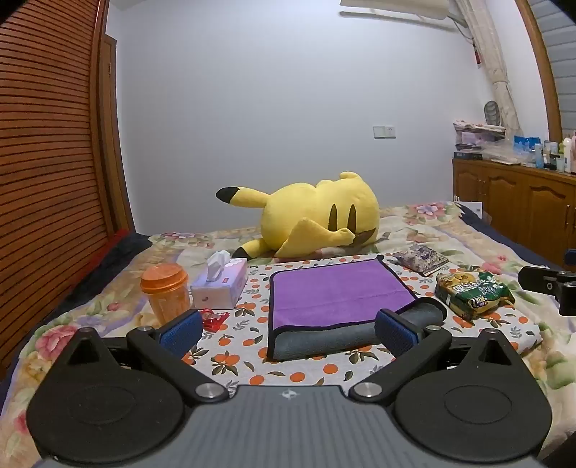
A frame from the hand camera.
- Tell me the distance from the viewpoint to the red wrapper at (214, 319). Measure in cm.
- 48.1 centimeters
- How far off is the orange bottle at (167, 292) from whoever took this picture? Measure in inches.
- 14.7 inches
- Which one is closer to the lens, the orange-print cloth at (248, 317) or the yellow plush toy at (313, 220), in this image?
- the orange-print cloth
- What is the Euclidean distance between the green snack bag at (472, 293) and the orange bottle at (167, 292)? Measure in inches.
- 20.4 inches
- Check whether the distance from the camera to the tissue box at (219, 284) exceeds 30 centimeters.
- yep
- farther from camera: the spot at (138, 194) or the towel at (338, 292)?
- the spot at (138, 194)
